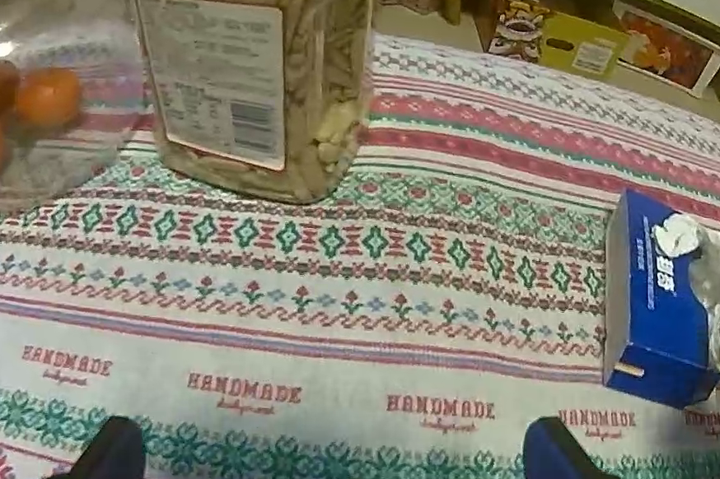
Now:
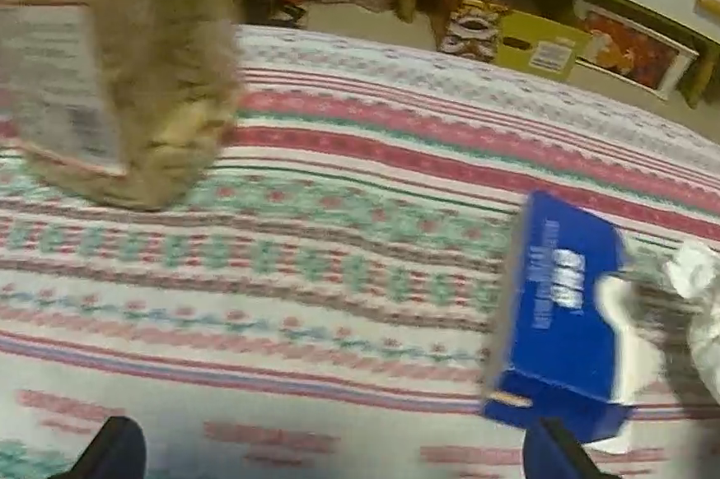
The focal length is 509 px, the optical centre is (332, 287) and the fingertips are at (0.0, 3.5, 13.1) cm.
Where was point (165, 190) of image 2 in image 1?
[319, 185]
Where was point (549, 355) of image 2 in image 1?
[658, 330]
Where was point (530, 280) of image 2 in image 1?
[637, 267]
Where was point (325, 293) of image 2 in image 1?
[471, 279]
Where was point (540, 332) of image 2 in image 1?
[649, 311]
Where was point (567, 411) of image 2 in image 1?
[671, 379]
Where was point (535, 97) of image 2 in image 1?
[611, 104]
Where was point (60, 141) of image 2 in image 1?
[216, 135]
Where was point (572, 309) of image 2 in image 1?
[670, 292]
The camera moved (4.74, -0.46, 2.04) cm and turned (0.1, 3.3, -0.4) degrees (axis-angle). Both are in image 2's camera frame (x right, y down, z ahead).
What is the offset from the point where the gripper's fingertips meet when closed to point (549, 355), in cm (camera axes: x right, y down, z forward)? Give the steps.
In image 1: (658, 330)
Lens distortion: too large to triangulate
Estimated depth ~ 16.4 cm
Right of the camera ~ 7.5 cm
Down from the camera ~ 2.3 cm
From the fingertips = (right, down, depth) - fingertips = (7.5, 2.3, 16.4) - (0.0, 3.5, 13.1) = (7.5, -1.2, 3.3) cm
Between the fingers? no
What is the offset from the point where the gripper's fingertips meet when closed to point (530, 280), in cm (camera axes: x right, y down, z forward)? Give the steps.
In image 1: (637, 267)
Lens distortion: too large to triangulate
Estimated depth ~ 17.8 cm
Right of the camera ~ 7.3 cm
Down from the camera ~ -0.3 cm
From the fingertips = (right, down, depth) - fingertips = (7.3, -0.3, 17.8) - (0.0, 3.5, 13.1) = (7.3, -3.8, 4.7) cm
Between the fingers? no
